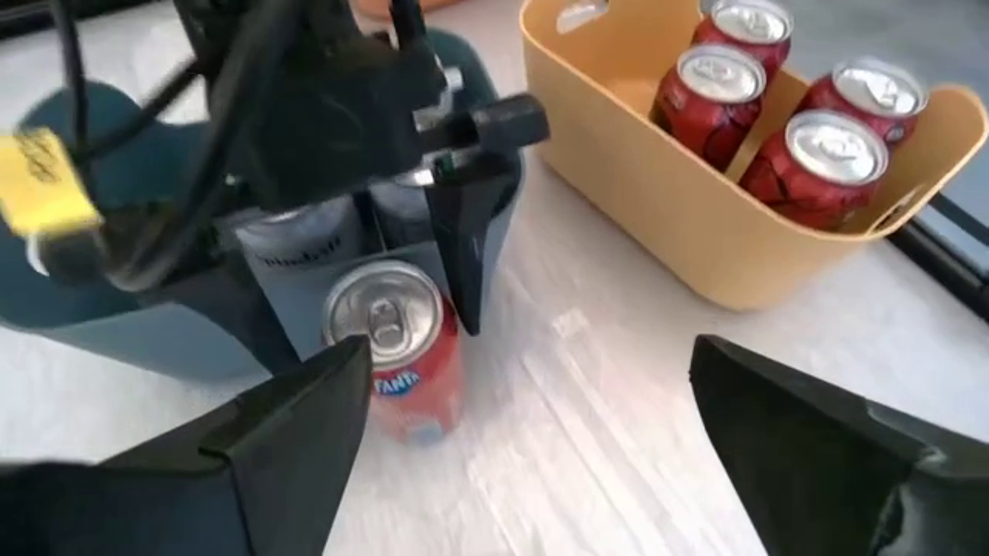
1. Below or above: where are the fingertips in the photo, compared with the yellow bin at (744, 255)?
Below.
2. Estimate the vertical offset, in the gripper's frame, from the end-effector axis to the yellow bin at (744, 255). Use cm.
3.9 down
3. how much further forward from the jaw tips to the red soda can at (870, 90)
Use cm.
23.1
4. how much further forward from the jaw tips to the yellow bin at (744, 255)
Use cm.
19.3
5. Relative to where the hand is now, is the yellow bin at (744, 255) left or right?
right
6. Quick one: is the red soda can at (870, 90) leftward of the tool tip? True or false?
False.
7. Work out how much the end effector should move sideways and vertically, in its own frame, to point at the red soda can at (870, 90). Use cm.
22.1 right, 5.5 up
